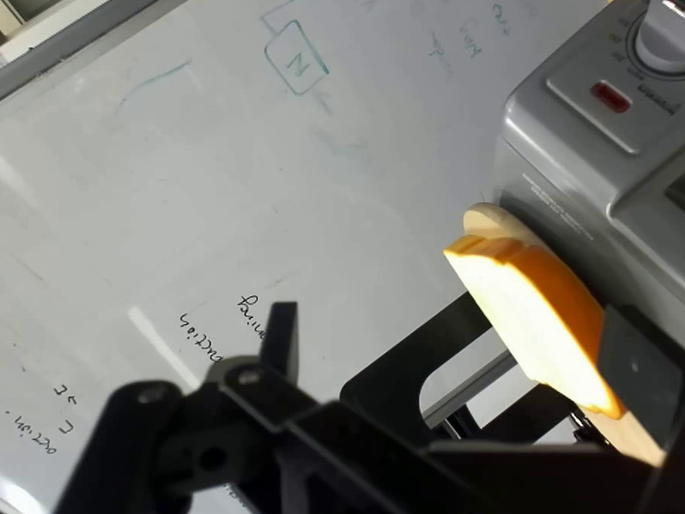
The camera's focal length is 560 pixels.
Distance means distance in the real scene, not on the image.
The estimated distance from the spot at pixel column 309, row 207 to the spot at pixel column 502, row 74 is 422 mm.
Between the spot at pixel column 356, row 380 and the spot at pixel column 29, row 339, the more distant from the lens is the spot at pixel column 29, row 339.
The depth of the spot at pixel column 309, row 207 is 986 mm.
The z-distance from the camera to the spot at pixel column 10, row 365 is 912 mm.
The distance between the lens and the spot at pixel column 309, row 209 is 987 mm.
Measured point to point, the spot at pixel column 10, row 365 and the spot at pixel column 4, row 457 are 190 mm apart.
